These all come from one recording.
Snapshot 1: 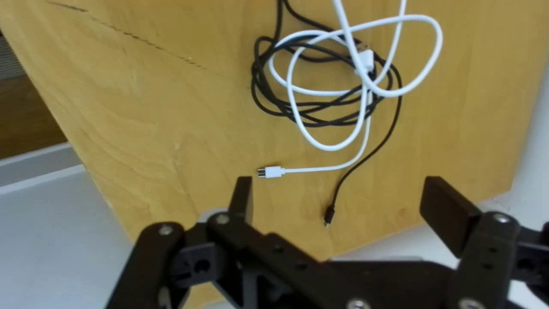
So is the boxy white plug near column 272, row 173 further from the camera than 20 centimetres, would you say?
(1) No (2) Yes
2

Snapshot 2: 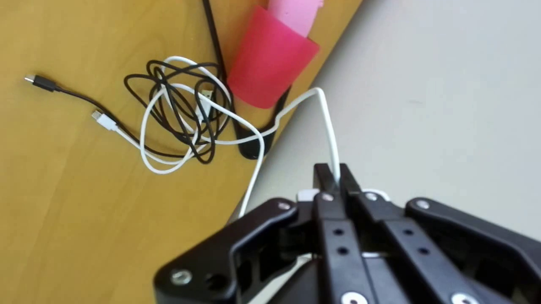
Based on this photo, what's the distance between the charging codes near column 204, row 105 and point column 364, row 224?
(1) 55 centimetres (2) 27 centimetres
2

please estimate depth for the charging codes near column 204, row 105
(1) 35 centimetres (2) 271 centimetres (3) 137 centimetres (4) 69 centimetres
1

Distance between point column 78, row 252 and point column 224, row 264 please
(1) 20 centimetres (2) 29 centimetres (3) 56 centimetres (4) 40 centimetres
4

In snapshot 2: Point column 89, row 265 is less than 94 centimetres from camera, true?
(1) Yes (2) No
1

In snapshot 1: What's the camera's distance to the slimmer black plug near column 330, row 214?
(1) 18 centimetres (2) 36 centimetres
2

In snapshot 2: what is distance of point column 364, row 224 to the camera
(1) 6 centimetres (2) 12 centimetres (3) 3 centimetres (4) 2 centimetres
2

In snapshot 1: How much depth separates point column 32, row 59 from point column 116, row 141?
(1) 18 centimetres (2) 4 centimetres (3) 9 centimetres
2

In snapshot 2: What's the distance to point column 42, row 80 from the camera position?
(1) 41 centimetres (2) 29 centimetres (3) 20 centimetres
2

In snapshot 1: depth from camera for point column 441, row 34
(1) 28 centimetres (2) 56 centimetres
1

